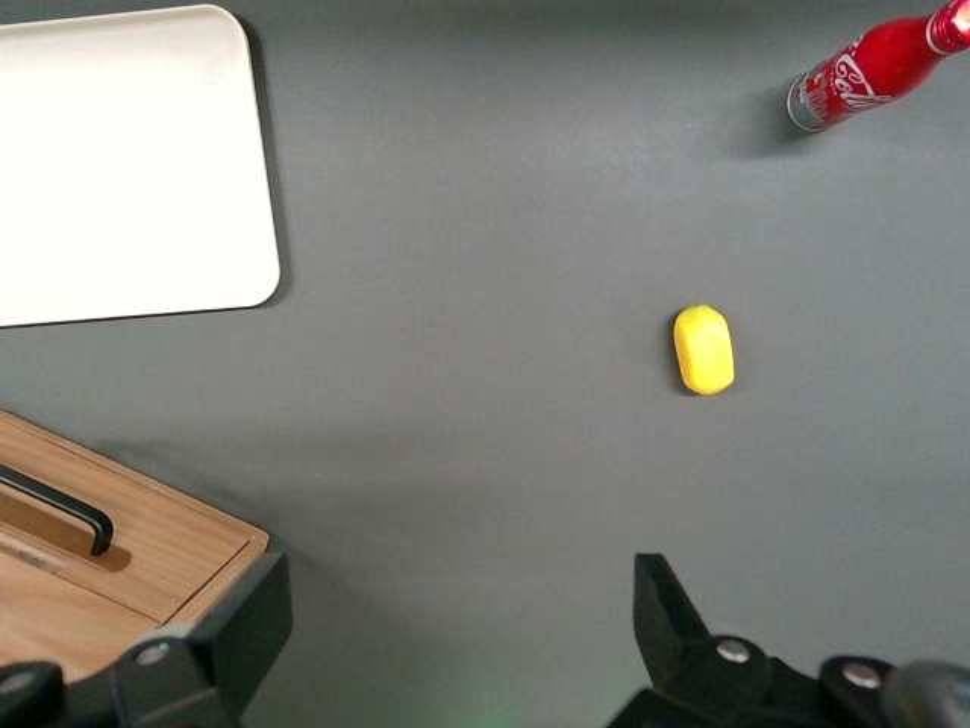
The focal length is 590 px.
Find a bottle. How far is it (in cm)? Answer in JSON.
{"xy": [901, 52], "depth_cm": 37.7}
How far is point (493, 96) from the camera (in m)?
0.524
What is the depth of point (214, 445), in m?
0.591
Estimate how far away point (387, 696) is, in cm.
63.6
